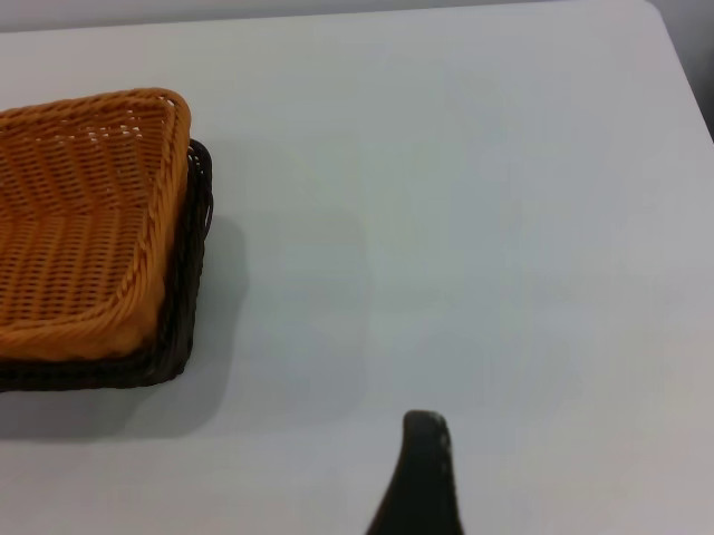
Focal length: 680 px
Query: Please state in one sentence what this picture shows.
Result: The picture shows a brown woven basket resting in a black one on a pale, smooth surface, with a dark, blurry object in the foreground.
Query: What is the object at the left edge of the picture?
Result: It is an orange-brown woven basket nested in a black one.
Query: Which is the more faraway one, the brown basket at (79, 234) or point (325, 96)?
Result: point (325, 96)
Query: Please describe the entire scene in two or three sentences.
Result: A pale, smooth surface fills most of the view and is largely empty. At the left, partly cut off by the frame, an orange-brown woven basket sits within a black woven one, and both appear to be empty. A dark, out-of-focus object extends into view from the bottom edge.
